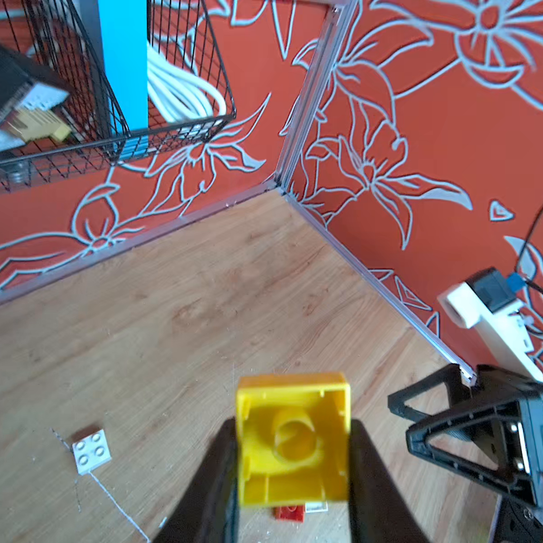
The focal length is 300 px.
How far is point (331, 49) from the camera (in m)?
0.609
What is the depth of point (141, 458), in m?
0.381
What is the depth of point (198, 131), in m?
0.311
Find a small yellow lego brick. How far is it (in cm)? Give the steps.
Location: (292, 410)
Edges: (238, 441), (348, 437)
Apparent size = √((348 − 238)² + (441 − 437)²) = 110 px
Real size ≈ 3.1 cm
Depth = focal length × real size / apparent size = 300 × 3.1 / 110 = 8.5 cm
